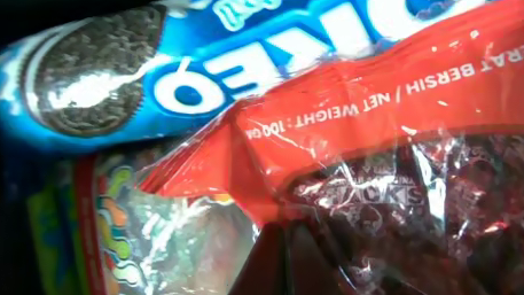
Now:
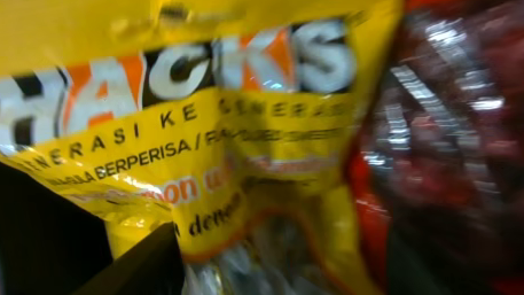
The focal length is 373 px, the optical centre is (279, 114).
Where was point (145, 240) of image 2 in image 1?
on the gripper
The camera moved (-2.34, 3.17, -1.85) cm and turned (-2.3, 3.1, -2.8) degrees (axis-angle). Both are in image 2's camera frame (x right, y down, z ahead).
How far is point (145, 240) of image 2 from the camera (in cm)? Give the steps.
Same point in image 1: it moves with the camera, so can't triangulate
Depth ~ 8.2 cm
